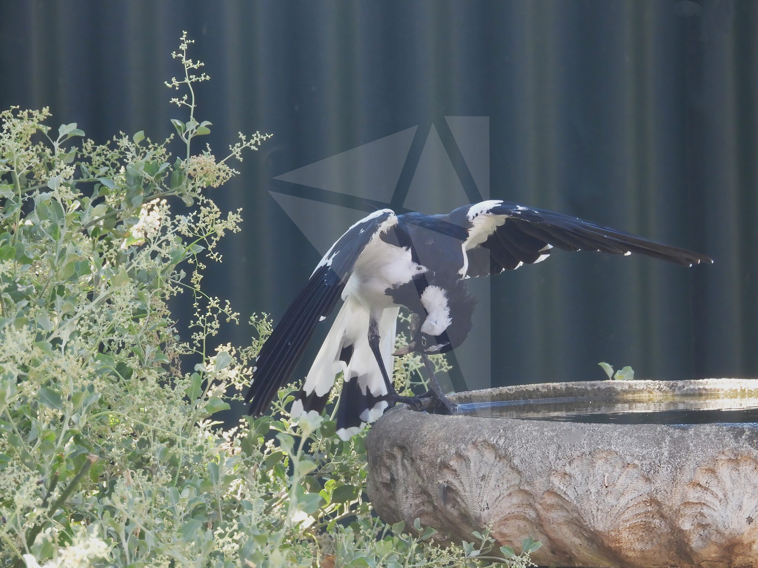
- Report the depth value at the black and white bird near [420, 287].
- 0.688 m.
